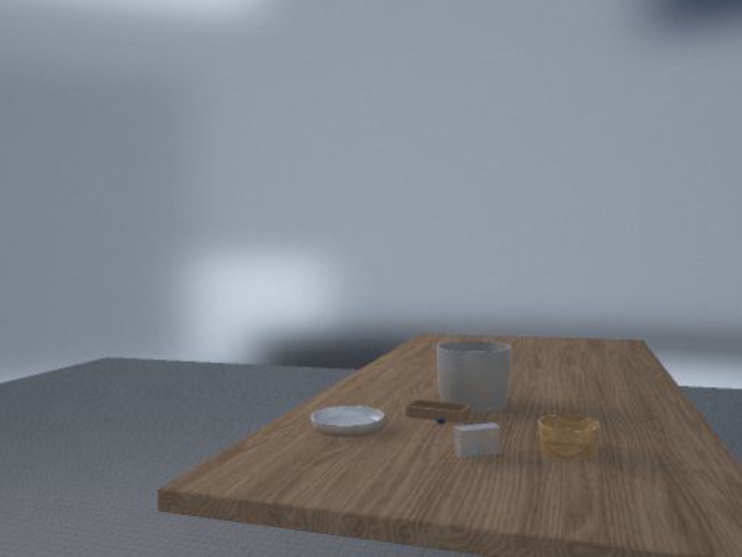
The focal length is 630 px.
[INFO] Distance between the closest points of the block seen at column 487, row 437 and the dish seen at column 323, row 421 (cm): 15.4
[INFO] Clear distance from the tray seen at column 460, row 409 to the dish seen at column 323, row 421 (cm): 6.0
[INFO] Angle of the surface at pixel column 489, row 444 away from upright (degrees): 0
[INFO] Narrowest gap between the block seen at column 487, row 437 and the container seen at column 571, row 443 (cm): 6.0
